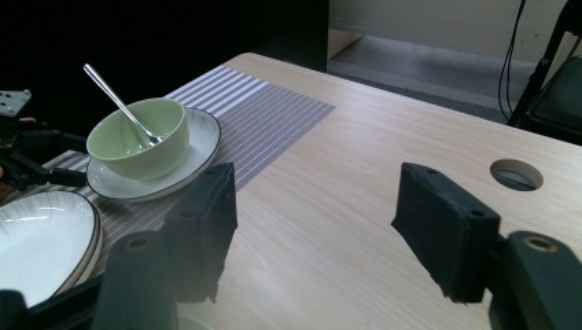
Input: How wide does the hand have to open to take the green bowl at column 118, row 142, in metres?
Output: 0.113m
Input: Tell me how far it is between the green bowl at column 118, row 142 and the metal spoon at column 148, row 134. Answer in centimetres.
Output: 3.9cm
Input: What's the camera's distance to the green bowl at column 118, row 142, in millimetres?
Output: 398mm
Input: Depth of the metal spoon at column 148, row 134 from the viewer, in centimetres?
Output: 41.4cm
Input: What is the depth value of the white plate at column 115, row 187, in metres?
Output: 0.382m
